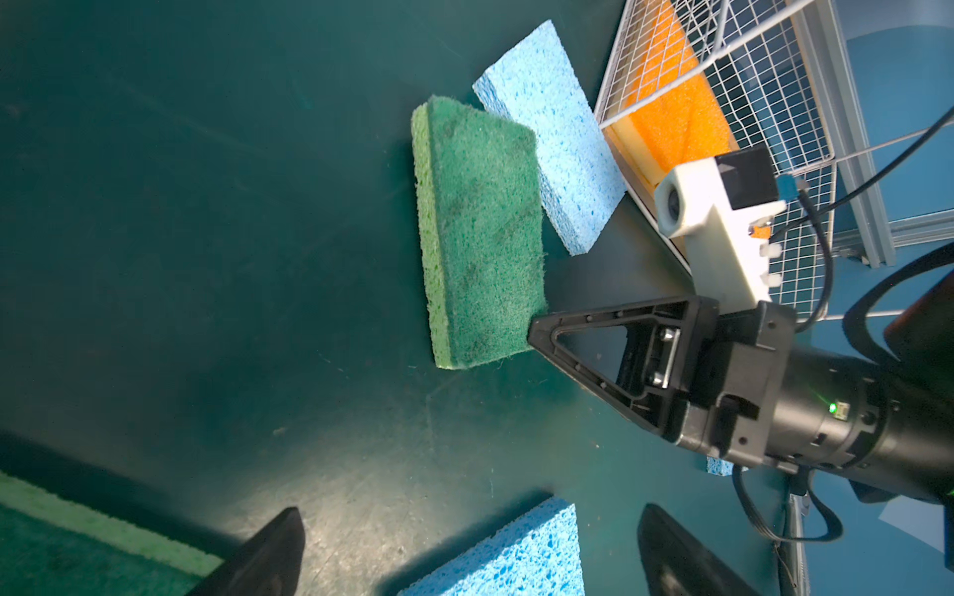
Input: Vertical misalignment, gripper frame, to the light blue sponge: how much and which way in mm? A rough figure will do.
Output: Up 86 mm.
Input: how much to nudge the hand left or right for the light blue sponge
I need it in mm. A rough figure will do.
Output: Right 49 mm.
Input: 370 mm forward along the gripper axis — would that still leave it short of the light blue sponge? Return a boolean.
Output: False
